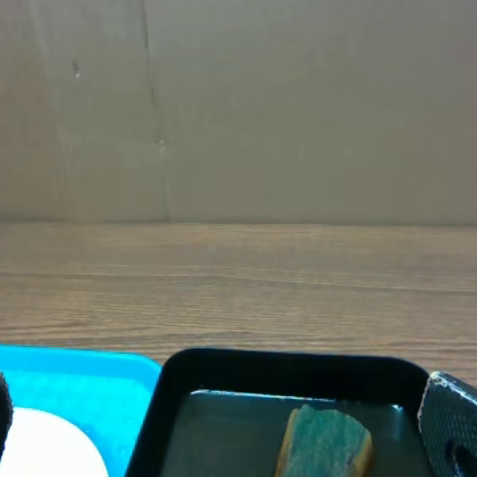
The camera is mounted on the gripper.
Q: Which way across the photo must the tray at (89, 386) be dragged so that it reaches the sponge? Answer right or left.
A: right
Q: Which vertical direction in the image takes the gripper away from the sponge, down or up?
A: up
